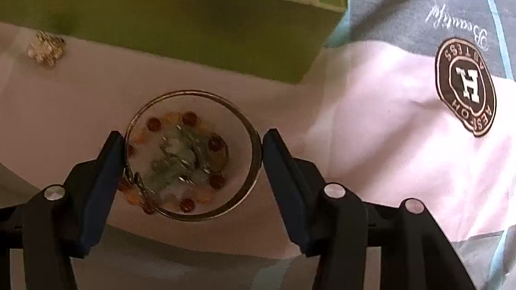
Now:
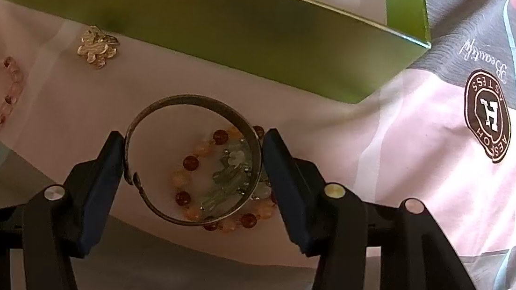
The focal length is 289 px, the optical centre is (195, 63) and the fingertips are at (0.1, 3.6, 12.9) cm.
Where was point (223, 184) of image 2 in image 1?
[163, 171]
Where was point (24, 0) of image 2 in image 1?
out of view
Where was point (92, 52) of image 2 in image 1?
[40, 53]
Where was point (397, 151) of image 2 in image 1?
[352, 130]
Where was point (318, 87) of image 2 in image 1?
[249, 67]
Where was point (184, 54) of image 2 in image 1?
[123, 48]
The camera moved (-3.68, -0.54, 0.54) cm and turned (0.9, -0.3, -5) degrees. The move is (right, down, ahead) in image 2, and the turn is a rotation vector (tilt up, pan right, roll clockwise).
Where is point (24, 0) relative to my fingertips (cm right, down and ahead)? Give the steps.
Same point in image 1: out of view, so can't triangulate
Depth by eye ≈ 18.0 cm
Right of the camera ≈ -12.5 cm
Down from the camera ≈ -4.6 cm
From the fingertips = (right, down, depth) − fingertips = (-12.5, -4.6, 18.0) − (0.1, 3.6, 12.9) = (-12.6, -8.2, 5.1) cm
If I closed now, would that point be between the fingertips? no
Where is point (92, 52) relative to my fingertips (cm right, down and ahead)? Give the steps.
Same point in image 1: (40, 53)
Lens distortion: too large to triangulate
Depth by eye ≈ 16.2 cm
Right of the camera ≈ -6.0 cm
Down from the camera ≈ -0.7 cm
From the fingertips = (right, down, depth) − fingertips = (-6.0, -0.7, 16.2) − (0.1, 3.6, 12.9) = (-6.1, -4.3, 3.3) cm
If I closed now, would that point be between the fingertips? no
